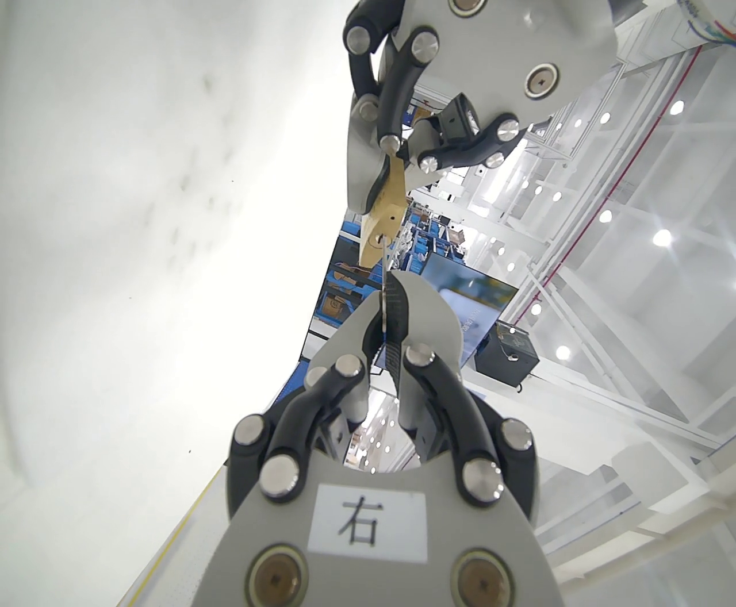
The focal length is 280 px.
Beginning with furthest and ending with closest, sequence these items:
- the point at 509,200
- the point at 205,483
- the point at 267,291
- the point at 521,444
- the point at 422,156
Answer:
the point at 509,200, the point at 205,483, the point at 267,291, the point at 422,156, the point at 521,444

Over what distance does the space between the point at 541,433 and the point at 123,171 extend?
3649 mm

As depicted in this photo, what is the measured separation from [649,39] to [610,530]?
8319 mm

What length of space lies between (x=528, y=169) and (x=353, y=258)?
6.140m

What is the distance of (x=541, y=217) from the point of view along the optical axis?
6283 millimetres

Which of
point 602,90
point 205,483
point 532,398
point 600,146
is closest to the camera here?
point 205,483

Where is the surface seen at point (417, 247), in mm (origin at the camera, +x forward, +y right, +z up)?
(4412, 718, 654)

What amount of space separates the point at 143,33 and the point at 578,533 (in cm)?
532.4

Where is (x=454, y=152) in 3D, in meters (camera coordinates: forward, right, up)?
(0.115, 0.035, 0.058)

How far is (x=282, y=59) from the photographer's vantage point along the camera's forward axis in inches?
6.51

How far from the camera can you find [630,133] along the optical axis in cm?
463.3

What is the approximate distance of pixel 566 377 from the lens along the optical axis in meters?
3.037

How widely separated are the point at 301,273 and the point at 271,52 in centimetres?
26.3

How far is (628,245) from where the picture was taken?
4.313 meters

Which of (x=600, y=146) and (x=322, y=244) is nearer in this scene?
(x=322, y=244)

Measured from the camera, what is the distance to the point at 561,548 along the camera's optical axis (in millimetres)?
3142

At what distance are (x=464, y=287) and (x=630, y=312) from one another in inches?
142.11

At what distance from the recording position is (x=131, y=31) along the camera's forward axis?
8.6cm

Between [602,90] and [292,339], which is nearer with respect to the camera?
[292,339]

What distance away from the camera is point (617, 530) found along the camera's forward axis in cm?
262.5

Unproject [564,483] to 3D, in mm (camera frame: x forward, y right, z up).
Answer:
(3794, 2800, -2872)

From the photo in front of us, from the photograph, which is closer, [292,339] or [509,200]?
[292,339]

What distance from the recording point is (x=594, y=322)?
4416mm
